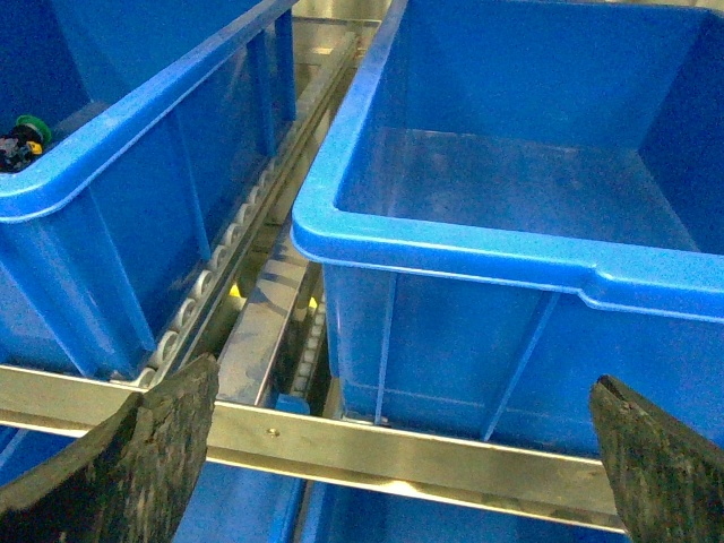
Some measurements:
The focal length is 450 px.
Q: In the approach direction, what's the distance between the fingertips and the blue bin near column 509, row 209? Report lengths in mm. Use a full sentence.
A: Depth-wise, along the approach, the blue bin near column 509, row 209 lies in front of the fingers by 387 mm.
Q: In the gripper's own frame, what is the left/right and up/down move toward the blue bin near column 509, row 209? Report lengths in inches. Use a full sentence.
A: To center the blue bin near column 509, row 209 on the tool axis, the gripper moves 6.1 in to the right and 4.5 in down.
